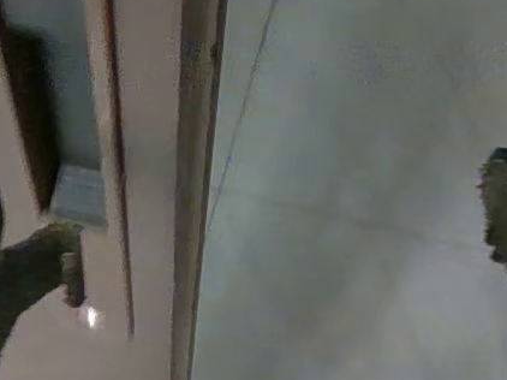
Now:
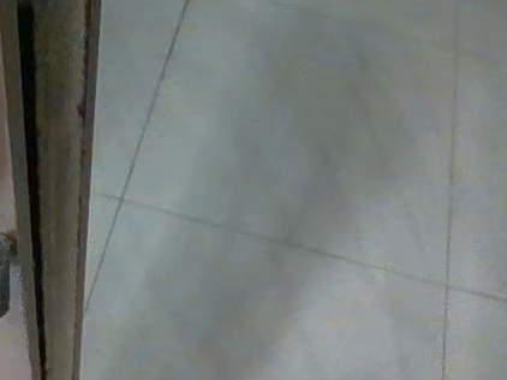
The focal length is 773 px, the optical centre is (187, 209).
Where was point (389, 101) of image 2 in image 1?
[495, 78]
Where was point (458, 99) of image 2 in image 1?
out of view
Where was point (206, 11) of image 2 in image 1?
out of view
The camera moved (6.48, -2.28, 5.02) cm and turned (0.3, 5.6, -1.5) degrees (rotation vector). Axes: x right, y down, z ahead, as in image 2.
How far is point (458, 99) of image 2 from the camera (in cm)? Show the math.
In image 1: out of view, so can't triangulate
Depth ≈ 153.0 cm
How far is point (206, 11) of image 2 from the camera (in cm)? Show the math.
In image 1: out of view, so can't triangulate
Depth ≈ 158.5 cm
